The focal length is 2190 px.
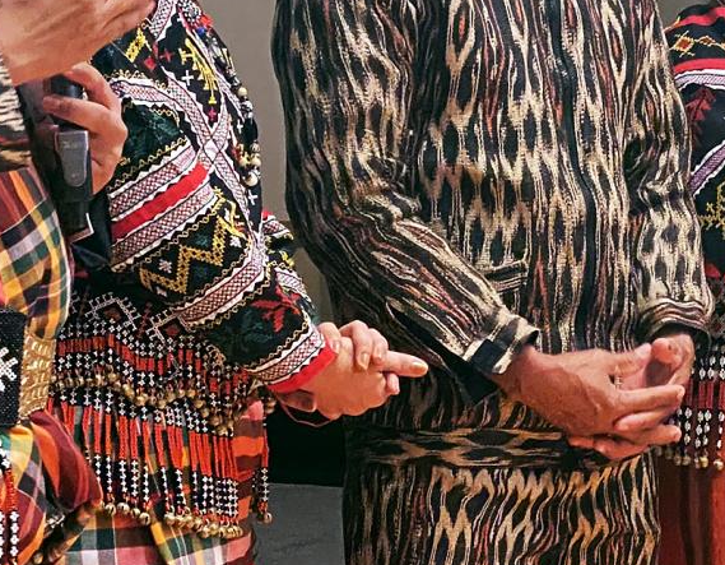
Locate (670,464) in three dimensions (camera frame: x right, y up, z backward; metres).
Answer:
(0.40, -0.24, -2.88)

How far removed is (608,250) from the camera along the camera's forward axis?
101 inches

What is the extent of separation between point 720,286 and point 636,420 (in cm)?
34

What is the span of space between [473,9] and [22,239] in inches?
33.7

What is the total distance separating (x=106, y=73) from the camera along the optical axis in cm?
209

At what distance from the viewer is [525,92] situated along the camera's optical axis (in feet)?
8.30

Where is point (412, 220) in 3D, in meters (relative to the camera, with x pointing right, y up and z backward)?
(0.06, 0.07, -2.45)

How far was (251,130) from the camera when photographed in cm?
224

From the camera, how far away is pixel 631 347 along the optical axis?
262 cm

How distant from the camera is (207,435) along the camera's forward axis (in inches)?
85.6

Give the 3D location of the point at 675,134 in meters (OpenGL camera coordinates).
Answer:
(0.39, 0.18, -2.68)

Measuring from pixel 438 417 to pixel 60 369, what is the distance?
1.81 feet

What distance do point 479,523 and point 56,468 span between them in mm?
733

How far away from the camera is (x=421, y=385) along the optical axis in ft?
8.27

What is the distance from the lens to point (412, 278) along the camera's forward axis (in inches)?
95.9

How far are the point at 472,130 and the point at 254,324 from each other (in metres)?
0.51

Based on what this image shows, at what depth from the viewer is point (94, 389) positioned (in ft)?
6.98

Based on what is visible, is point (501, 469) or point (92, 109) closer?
point (92, 109)

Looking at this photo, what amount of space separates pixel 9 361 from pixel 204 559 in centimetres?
44
